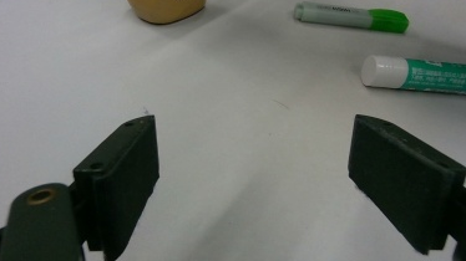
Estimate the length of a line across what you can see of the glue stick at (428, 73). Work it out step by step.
Actual size ≈ 2.4 cm
Edges: (427, 91), (430, 61)
Size in pixels = √((430 − 427)² + (91 − 61)²) = 30 px
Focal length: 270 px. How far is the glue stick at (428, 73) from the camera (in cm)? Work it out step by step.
Distance from the camera = focal length × actual size ÷ size in pixels = 270 × 2.4 ÷ 30 = 21.6 cm
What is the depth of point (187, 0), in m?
0.27
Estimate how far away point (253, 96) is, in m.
0.21
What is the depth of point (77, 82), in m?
0.21
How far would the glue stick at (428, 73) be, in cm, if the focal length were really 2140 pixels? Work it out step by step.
Distance from the camera = focal length × actual size ÷ size in pixels = 2140 × 2.4 ÷ 30 = 171.2 cm
